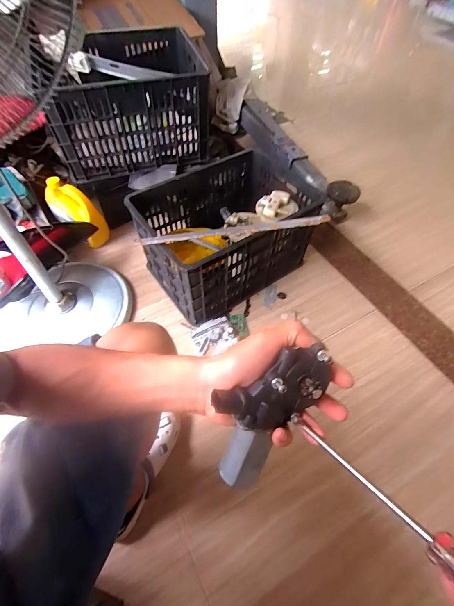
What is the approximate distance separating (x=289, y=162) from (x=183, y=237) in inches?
31.71

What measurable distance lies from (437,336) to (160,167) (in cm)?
102.2

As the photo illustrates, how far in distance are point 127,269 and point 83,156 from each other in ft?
1.180

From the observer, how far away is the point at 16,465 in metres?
0.336

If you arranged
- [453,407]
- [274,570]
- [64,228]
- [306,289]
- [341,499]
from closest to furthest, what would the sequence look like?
1. [274,570]
2. [341,499]
3. [453,407]
4. [64,228]
5. [306,289]

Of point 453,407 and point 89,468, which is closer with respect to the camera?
point 89,468

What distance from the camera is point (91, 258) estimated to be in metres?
1.060

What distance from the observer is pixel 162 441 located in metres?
0.667

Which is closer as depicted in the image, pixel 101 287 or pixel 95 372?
pixel 95 372

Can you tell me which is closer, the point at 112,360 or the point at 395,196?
the point at 112,360

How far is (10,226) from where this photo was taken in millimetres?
655

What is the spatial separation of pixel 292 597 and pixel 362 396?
449 mm

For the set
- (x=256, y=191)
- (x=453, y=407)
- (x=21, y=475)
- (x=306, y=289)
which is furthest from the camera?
(x=256, y=191)

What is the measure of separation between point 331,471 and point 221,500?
258 millimetres

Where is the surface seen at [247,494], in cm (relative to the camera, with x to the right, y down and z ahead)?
(4.5, 42.6, 65.8)

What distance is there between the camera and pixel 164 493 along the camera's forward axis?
66.9cm

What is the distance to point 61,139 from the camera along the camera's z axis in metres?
0.810

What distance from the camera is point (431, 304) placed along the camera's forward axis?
961mm

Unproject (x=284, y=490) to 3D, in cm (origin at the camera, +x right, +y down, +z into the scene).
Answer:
(12.9, 41.9, 66.2)

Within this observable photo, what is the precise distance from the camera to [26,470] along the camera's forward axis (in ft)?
1.107

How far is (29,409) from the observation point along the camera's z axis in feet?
1.032

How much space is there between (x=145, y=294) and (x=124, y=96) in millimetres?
552

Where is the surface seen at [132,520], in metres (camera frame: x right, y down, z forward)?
(-0.189, 0.435, 0.593)
